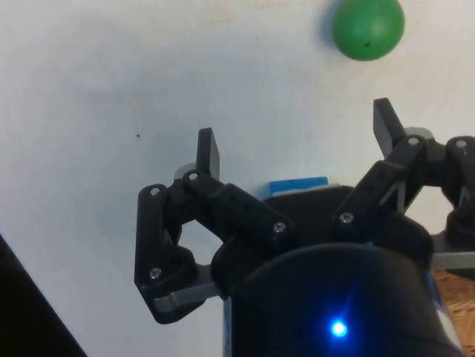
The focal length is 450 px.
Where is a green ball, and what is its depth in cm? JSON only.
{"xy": [368, 27], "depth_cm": 26.9}
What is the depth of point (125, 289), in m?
0.489
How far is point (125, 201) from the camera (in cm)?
41.1
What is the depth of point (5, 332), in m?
1.787
